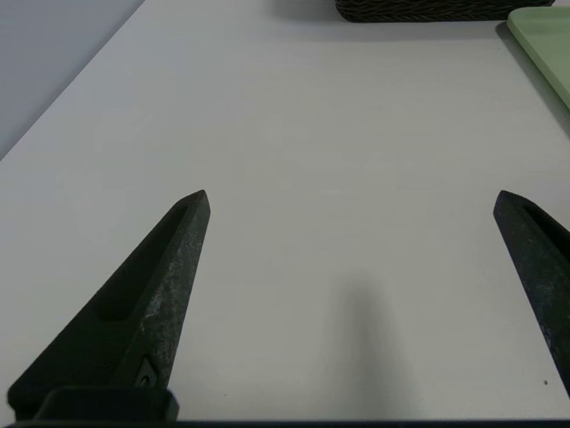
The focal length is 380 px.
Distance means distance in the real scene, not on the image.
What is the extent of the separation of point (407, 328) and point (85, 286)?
0.173 m

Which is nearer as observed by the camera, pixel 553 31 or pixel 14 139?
pixel 14 139

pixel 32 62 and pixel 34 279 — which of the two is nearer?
pixel 34 279

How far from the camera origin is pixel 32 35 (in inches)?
13.01

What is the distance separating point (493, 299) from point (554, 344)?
11.4cm

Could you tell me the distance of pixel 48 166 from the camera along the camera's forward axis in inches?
11.44

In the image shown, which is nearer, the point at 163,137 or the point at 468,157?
the point at 468,157

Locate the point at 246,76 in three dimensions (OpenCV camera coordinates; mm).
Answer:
(-35, -126, 355)

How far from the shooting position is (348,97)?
321mm

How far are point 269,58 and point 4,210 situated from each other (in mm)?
251

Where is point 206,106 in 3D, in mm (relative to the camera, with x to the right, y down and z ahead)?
(-65, -90, 327)

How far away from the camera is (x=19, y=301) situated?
0.216m

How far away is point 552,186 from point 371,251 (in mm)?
132

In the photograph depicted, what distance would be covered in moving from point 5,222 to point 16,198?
21 millimetres

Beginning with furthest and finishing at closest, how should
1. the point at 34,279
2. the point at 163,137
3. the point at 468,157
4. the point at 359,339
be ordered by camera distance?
1. the point at 163,137
2. the point at 468,157
3. the point at 34,279
4. the point at 359,339

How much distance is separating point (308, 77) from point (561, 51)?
9.60 inches

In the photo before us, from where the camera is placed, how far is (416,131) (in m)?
0.284

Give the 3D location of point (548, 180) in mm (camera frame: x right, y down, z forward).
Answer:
(175, -22, 239)

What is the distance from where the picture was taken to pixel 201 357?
0.185 metres

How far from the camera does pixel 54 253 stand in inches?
9.31

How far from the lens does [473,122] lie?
0.285 metres

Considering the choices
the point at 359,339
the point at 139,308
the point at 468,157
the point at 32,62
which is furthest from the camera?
the point at 32,62

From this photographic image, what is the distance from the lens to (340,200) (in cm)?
24.4
